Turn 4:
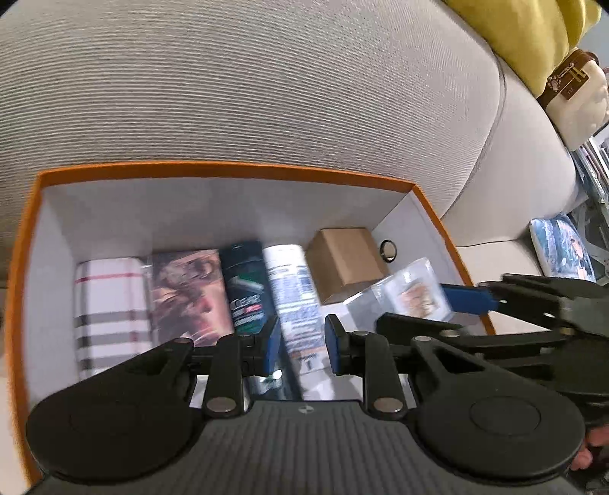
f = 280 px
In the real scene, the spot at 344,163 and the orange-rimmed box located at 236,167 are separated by 9.2 cm, point to point.
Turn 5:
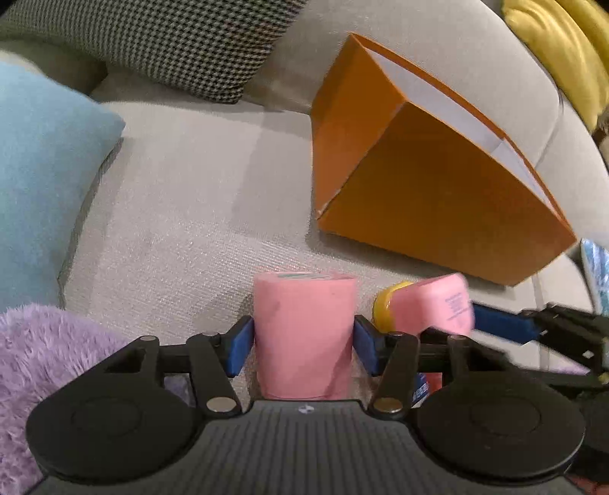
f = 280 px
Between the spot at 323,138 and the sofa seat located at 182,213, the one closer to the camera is the sofa seat located at 182,213.
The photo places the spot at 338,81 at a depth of 23.8 cm.
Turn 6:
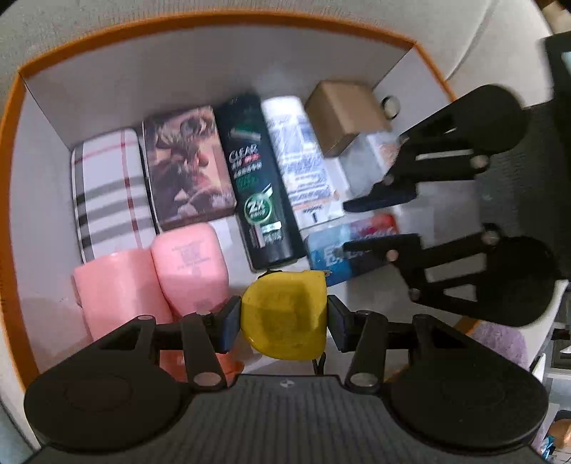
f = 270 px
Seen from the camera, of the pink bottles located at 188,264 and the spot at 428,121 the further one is the pink bottles located at 188,264.
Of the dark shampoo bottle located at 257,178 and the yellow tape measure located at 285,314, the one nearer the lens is the yellow tape measure.
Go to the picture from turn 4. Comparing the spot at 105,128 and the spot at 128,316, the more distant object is the spot at 128,316.
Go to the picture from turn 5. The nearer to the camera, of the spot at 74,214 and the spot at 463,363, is the spot at 463,363.
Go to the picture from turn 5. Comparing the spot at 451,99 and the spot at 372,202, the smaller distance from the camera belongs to the spot at 372,202.
